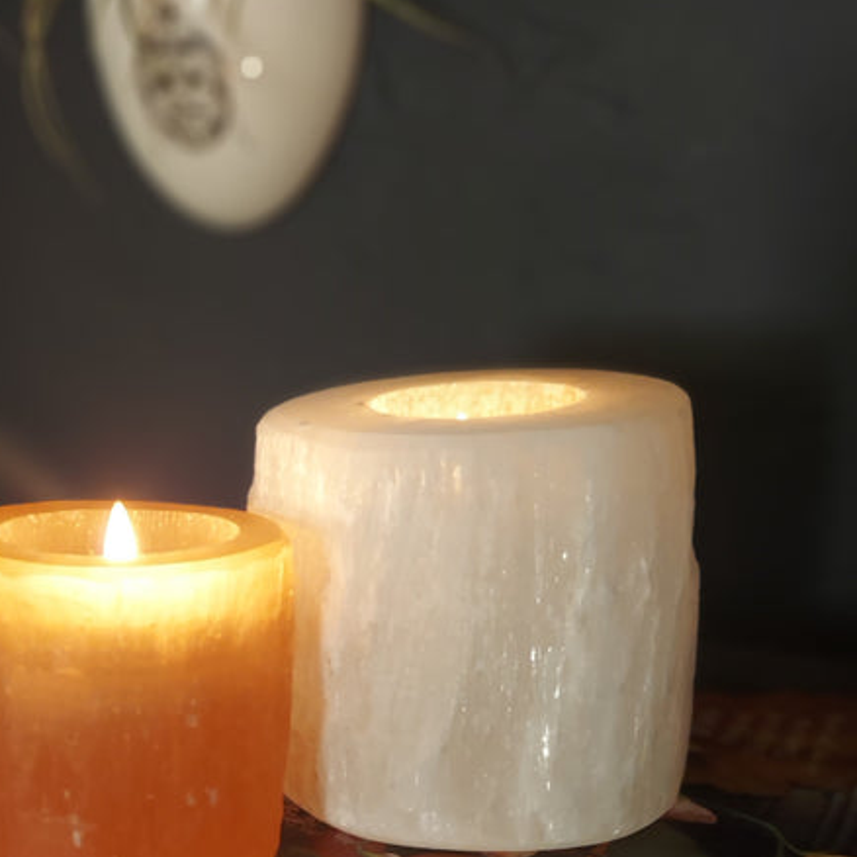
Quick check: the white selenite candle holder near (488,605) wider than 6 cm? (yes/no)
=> Yes.
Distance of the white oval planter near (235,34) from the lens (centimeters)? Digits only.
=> 60.2
